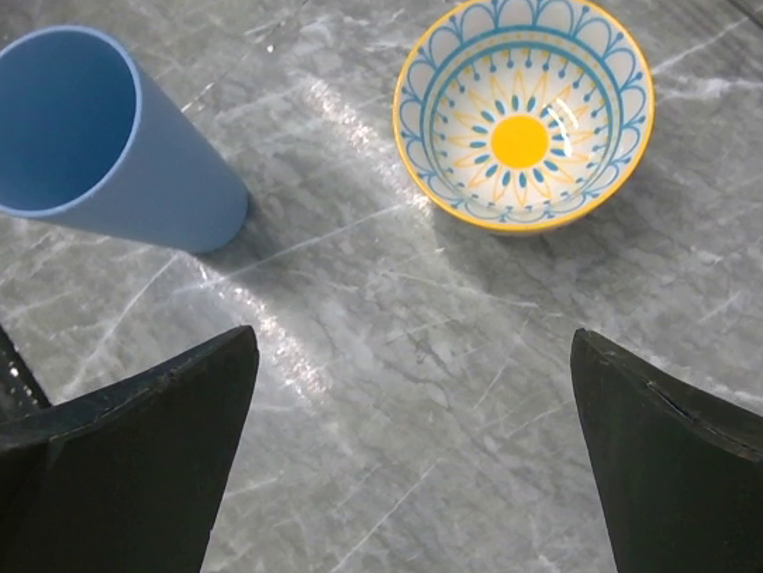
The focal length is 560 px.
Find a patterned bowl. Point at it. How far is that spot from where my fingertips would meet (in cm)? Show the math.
Where the fingertips would meet: pixel (410, 343), depth ≈ 14.9 cm
Patterned bowl: pixel (524, 95), depth ≈ 30.7 cm
Ahead = object depth - fingertip depth = 30.7 - 14.9 = 15.8 cm
Right of the fingertips ≈ 5.8 cm
Down from the fingertips ≈ -11.8 cm
Distance = sqrt(ahead^2 + right^2 + down^2) = sqrt(15.8^2 + 5.8^2 + (-11.8)^2) = 20.6 cm
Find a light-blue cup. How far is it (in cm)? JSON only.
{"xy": [79, 144], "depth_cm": 29.0}
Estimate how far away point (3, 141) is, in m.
0.25
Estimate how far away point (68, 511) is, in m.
0.07
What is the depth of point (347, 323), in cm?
33.0
